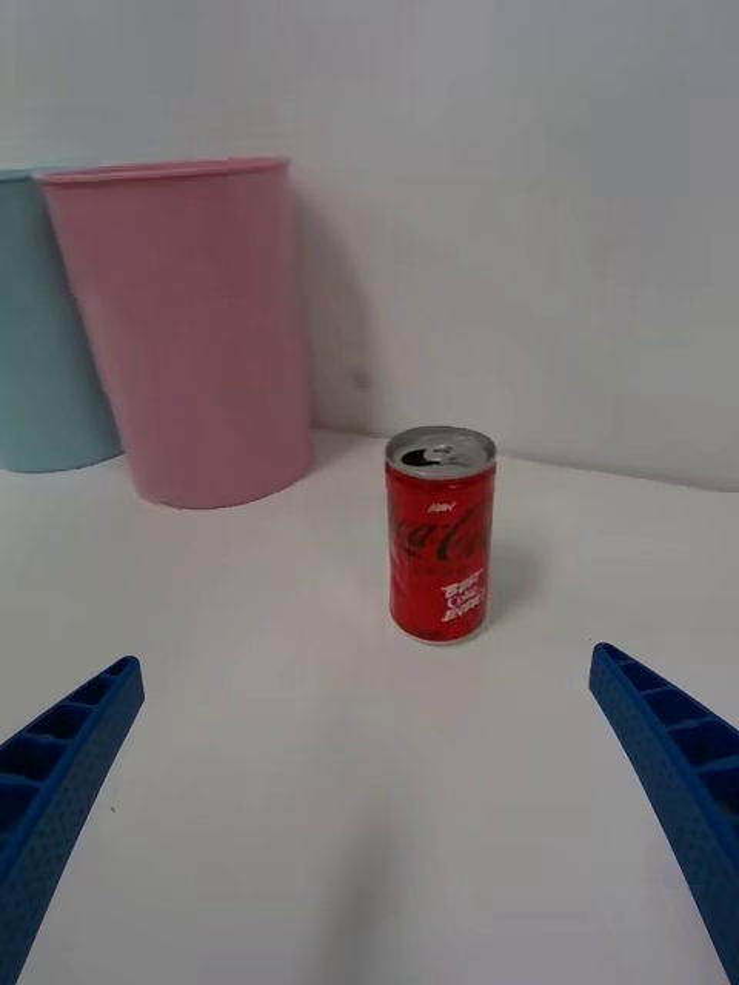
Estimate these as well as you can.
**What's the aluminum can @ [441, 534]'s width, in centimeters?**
4.9 cm or so.

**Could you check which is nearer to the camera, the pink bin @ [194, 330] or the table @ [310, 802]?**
The table sits closer.

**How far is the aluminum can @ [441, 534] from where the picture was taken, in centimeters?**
The depth is 27.8 cm.

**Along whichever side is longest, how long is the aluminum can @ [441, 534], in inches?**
About 4.4 in, I think.

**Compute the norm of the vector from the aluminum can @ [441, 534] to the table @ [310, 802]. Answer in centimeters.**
About 12.5 cm.

